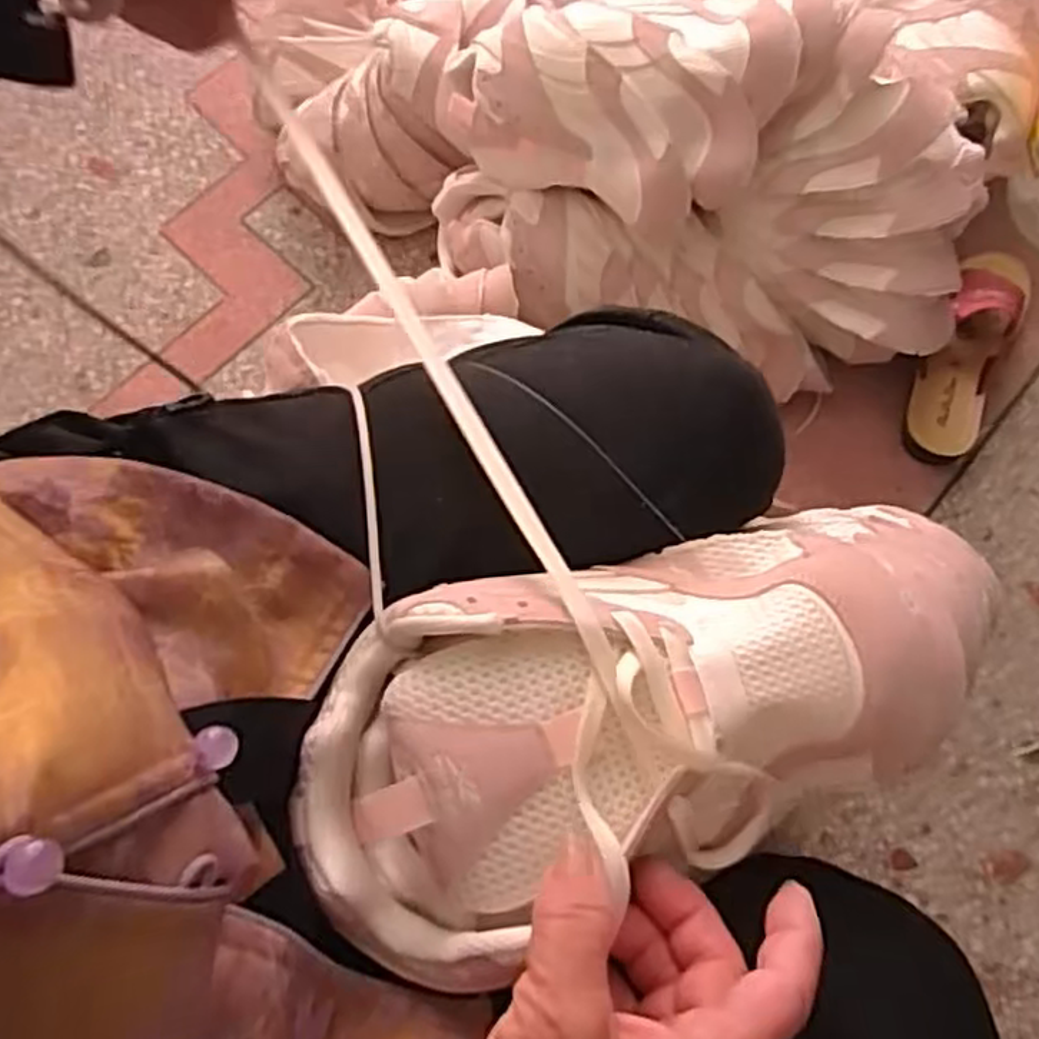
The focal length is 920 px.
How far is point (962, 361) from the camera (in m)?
0.818
